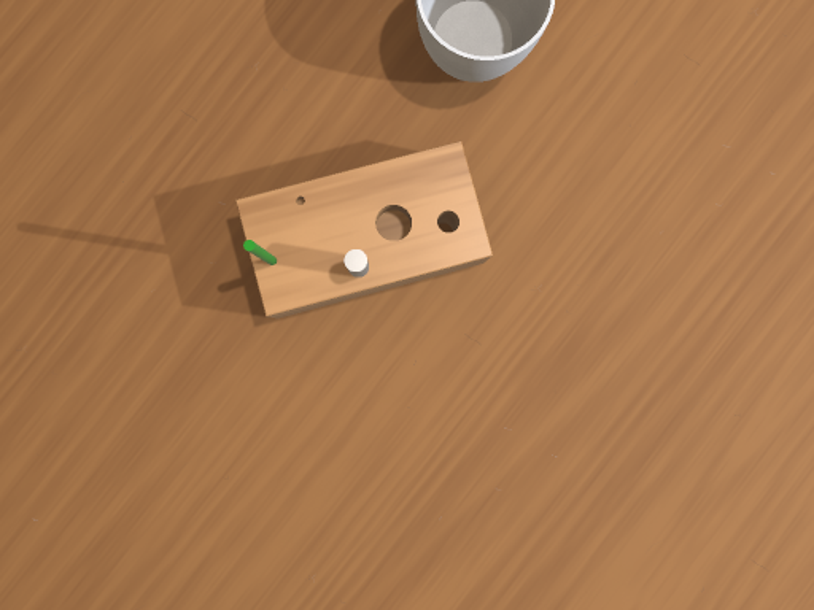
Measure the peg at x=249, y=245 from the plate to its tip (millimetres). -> about 61 mm
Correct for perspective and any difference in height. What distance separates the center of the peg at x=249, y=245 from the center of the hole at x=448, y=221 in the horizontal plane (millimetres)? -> about 85 mm
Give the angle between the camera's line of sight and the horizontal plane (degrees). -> about 87 degrees
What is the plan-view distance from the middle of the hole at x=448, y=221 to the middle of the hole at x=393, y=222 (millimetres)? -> about 26 mm
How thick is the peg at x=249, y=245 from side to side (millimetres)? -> about 4 mm
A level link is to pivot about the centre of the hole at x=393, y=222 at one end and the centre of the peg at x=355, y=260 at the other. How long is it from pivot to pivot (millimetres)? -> about 27 mm
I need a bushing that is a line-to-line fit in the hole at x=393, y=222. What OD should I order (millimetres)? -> about 17 mm
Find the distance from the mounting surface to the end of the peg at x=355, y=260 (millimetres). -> about 31 mm
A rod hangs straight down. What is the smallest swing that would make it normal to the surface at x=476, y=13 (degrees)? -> about 0 degrees
